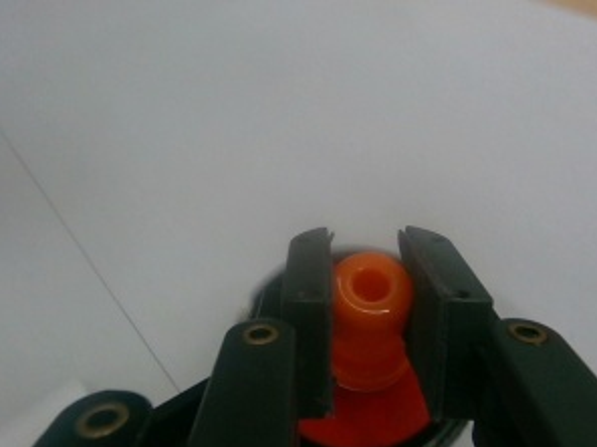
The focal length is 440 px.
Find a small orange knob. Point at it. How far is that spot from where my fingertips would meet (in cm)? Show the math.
Where the fingertips would meet: pixel (362, 266), depth ≈ 11.2 cm
Small orange knob: pixel (372, 276), depth ≈ 9.5 cm
Forward = object depth - fingertip depth = 9.5 - 11.2 = -1.7 cm
Right of the fingertips ≈ 0.1 cm
Down from the fingertips ≈ 0.1 cm
Distance = sqrt(forward^2 + right^2 + down^2) = sqrt((-1.7)^2 + 0.1^2 + 0.1^2) = 1.7 cm
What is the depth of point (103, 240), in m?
0.161
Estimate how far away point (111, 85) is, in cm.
22.3
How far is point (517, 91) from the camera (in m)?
0.213
